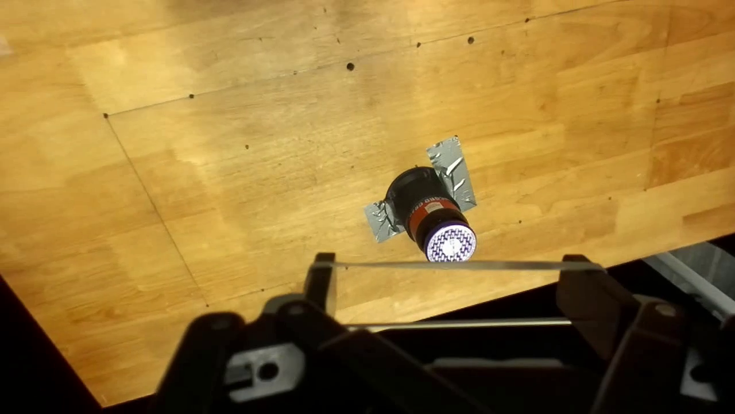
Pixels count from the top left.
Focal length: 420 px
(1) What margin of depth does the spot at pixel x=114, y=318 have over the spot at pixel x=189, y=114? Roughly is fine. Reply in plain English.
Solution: About 0.12 m further away.
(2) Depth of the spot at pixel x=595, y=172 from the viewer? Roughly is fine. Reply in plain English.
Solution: Approximately 0.67 m.
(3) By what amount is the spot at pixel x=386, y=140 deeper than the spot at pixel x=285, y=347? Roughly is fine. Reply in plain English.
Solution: Roughly 0.47 m farther from the camera.
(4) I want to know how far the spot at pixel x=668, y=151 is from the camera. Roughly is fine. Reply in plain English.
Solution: Close to 0.67 m.
